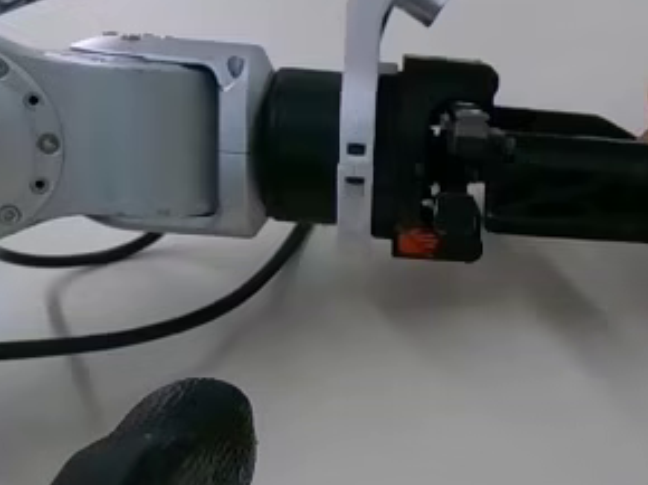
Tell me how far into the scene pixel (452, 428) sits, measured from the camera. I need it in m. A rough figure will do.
Roughly 0.25 metres

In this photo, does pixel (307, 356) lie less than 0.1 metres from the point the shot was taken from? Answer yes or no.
No

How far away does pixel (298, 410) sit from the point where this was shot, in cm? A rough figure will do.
Roughly 28 centimetres

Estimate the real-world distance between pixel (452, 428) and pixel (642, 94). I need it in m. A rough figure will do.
Roughly 0.18 metres

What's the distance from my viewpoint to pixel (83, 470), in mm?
Roughly 79 millimetres

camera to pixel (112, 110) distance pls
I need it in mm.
Roughly 273 millimetres

